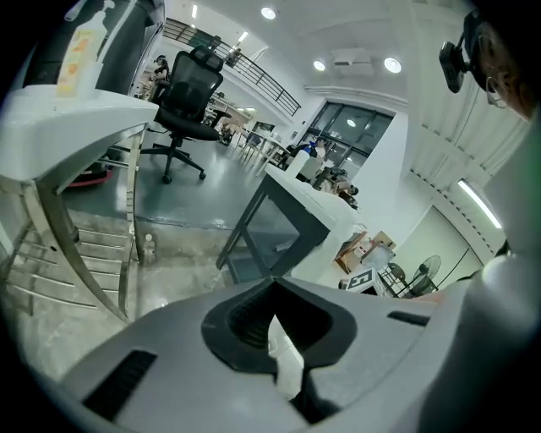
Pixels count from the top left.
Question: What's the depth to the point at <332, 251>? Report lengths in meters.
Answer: 0.336 m

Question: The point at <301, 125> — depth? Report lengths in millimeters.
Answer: 5451 mm

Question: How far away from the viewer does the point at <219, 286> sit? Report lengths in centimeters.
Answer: 75.4 cm

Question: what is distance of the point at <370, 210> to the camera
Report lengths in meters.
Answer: 3.257 m

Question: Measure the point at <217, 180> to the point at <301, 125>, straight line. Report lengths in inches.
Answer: 240.1 in

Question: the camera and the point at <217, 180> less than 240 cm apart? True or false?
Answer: true

